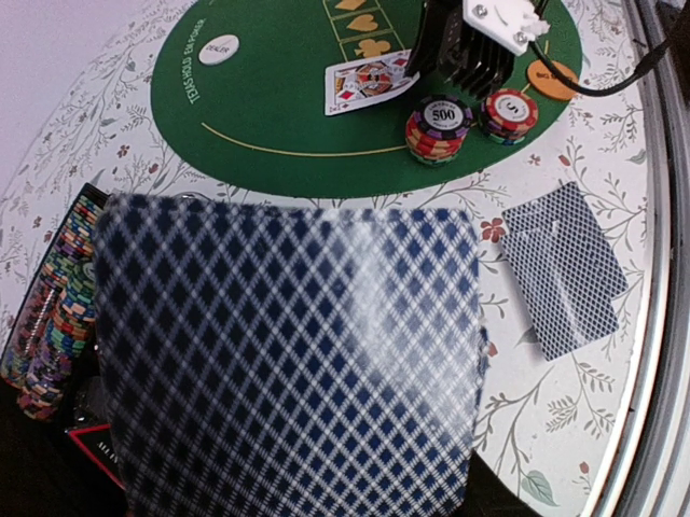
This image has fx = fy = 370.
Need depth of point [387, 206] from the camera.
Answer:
9.8 in
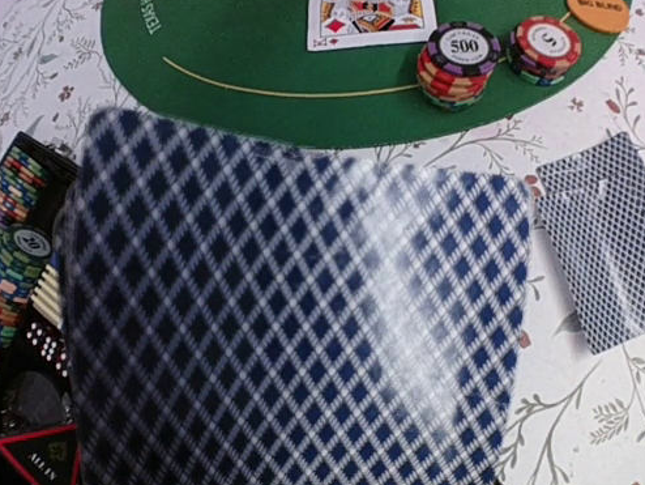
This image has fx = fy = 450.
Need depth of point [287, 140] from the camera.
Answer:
10.0 in
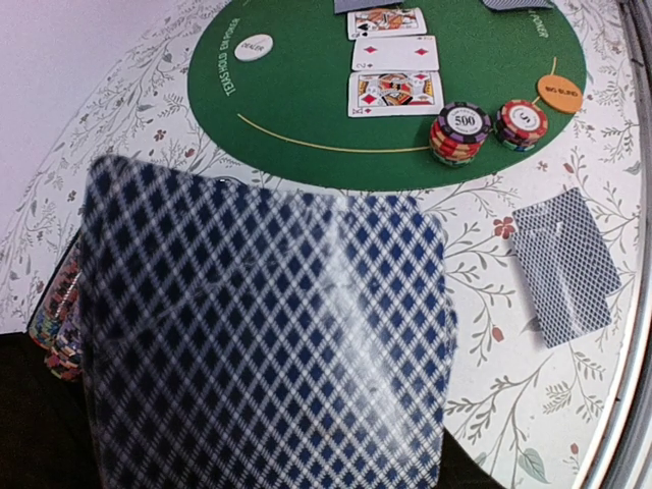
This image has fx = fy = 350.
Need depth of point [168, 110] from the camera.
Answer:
14.1 in
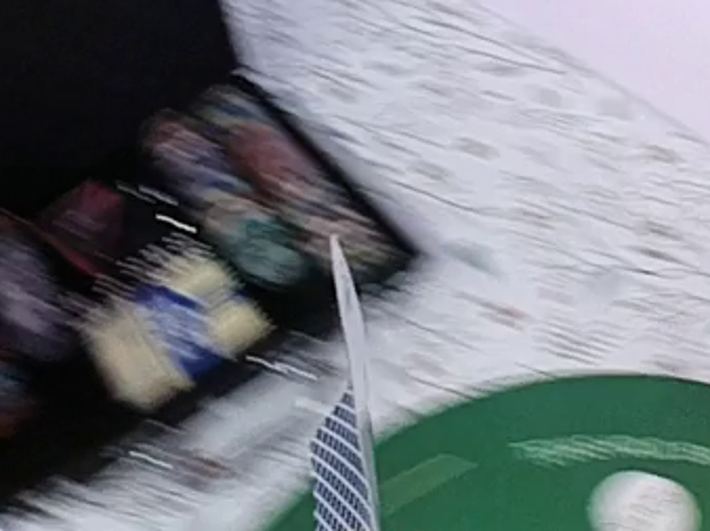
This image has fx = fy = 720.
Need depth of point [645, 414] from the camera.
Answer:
15.4 in
